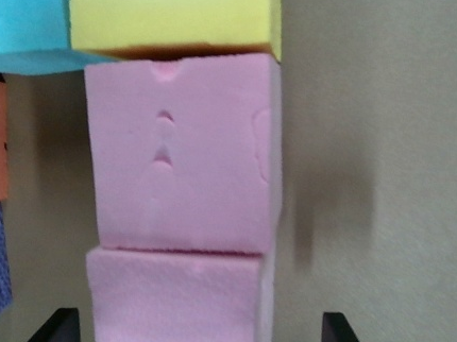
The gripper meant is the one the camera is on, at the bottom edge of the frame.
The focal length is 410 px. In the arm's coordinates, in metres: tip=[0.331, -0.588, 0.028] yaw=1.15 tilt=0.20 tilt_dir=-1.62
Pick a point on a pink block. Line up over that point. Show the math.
Pink block: at (179, 329)
Spot straight below the gripper: (201, 333)
Offset right in the picture ≈ 0.000 m
Offset up in the picture ≈ 0.017 m
Picture right, in the arm's axes = (cos(yaw), sin(yaw)) = (cos(1.15), sin(1.15)) = (0.408, 0.913)
Picture up, in the arm's axes = (-sin(yaw), cos(yaw)) = (-0.913, 0.408)
Move = offset right · picture right + offset up · picture up = 0.000 · (0.408, 0.913) + 0.017 · (-0.913, 0.408) = (-0.016, 0.007) m
Goal = tip + move = (0.331, -0.588) + (-0.016, 0.007) = (0.315, -0.581) m
Length of the move = √((-0.016)² + 0.007²) = 0.017 m
Lined up to begin with (within 0.02 m)? 0.017 < 0.02, so yes
